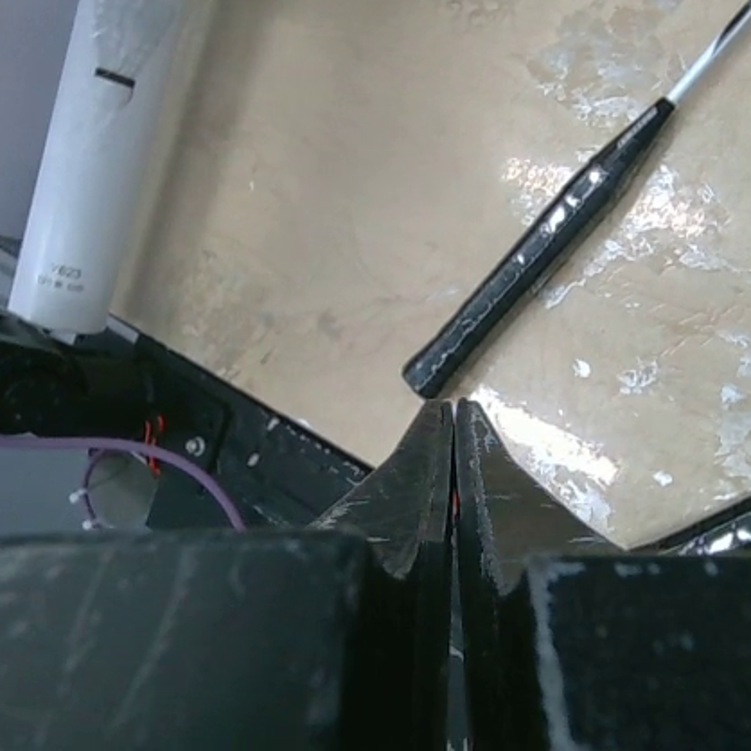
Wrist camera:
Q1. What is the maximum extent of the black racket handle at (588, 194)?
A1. approx. 20.6 centimetres

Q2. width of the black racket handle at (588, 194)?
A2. approx. 2.3 centimetres

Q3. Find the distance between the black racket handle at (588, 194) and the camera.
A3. approx. 37.0 centimetres

